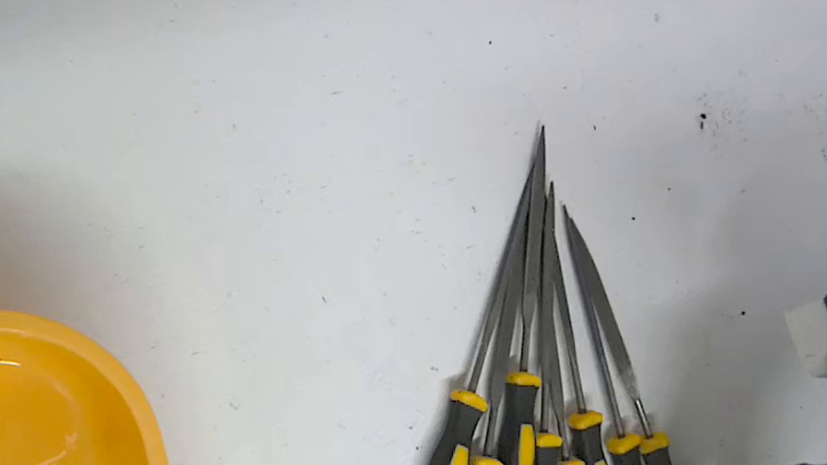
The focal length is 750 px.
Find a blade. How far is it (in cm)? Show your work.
Position in the image: (577, 245)
Endpoints: (564, 216), (633, 399)
Apparent size = sqrt((633 - 564)^2 + (399 - 216)^2) = 196 px
Actual size: about 10.0 cm
Depth = focal length * actual size / apparent size = 750 * 10.0 / 196 = 38.3 cm
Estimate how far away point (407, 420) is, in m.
0.34
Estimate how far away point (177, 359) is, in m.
0.30
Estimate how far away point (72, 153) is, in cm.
28.4
